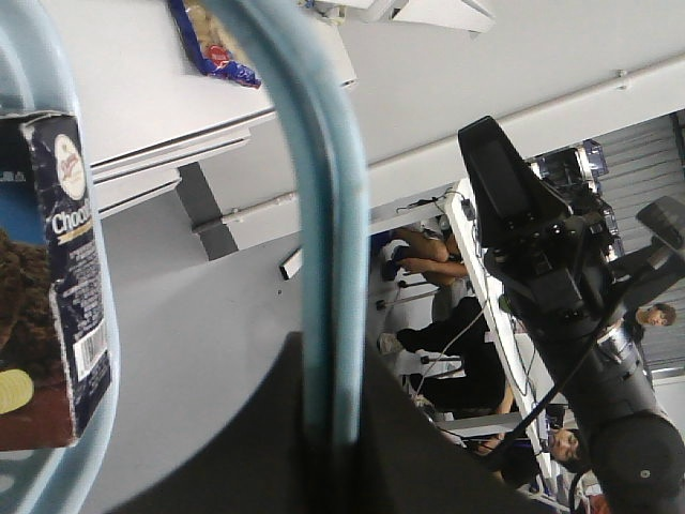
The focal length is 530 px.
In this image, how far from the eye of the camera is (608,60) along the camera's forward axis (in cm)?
112.9

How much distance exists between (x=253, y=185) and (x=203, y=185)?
0.147m

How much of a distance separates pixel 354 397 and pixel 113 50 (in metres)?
0.529

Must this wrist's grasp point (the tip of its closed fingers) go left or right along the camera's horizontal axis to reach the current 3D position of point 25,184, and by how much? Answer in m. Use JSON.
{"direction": "left", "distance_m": 0.110}

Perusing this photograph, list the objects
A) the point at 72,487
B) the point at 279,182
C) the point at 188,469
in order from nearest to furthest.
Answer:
the point at 188,469 → the point at 72,487 → the point at 279,182

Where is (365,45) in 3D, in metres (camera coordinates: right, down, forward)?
(0.082, -0.432, 1.220)

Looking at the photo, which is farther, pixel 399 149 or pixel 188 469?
pixel 399 149

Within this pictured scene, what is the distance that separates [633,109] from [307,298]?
128.2 cm

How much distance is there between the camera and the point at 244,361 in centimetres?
162.4

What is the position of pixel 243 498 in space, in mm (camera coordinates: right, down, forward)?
(-10, 30, 61)

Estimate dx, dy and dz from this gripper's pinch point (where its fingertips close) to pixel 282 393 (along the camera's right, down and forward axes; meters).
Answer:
(-0.009, -0.002, -0.029)

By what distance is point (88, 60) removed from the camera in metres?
0.489

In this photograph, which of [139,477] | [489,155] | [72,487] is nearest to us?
[72,487]

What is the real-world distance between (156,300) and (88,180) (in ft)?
3.952

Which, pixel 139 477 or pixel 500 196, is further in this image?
pixel 139 477

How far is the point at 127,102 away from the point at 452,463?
522 mm

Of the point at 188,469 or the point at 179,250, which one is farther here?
the point at 179,250

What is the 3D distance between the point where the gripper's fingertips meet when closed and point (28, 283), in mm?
136

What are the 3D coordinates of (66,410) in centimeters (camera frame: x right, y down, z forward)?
(-10.1, 6.9, 20.5)

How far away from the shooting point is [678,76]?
1.104m

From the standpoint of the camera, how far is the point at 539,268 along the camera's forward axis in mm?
328

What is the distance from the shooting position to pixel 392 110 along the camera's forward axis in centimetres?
127.5

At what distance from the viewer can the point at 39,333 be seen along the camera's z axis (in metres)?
0.199

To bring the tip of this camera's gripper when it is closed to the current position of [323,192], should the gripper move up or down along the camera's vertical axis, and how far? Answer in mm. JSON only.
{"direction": "up", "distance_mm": 36}

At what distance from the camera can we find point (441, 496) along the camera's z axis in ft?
0.213

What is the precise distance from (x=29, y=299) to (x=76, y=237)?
0.097ft

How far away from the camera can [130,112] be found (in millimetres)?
520
